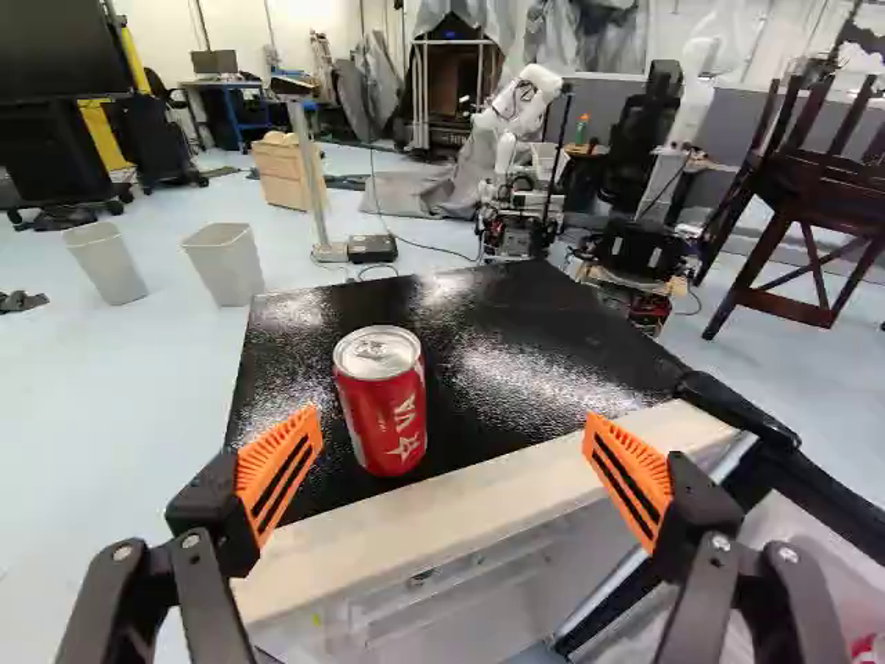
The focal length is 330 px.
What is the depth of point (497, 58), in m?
4.06
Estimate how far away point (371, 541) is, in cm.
21.8
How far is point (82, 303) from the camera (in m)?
1.83
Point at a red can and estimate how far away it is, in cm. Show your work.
Pixel: (379, 360)
Edges: (342, 402), (425, 398)
Size in the image = √((425 - 342)² + (402 - 398)²) = 83 px
True size ≈ 5.4 cm
Depth = focal length × true size / size in the image = 330 × 5.4 / 83 = 21.5 cm
